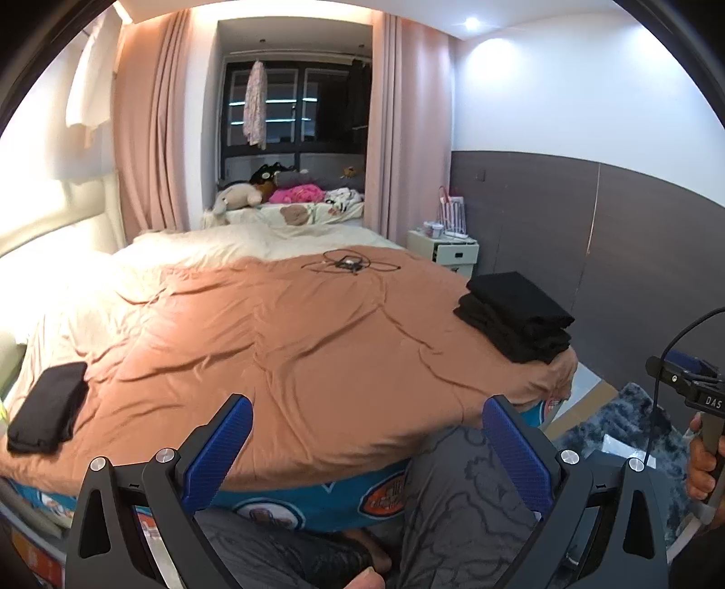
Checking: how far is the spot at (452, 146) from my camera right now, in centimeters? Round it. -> 180 cm
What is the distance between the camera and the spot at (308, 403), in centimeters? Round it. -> 47 cm
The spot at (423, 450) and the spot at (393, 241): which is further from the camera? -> the spot at (393, 241)
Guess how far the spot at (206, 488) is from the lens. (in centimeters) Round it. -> 7 cm
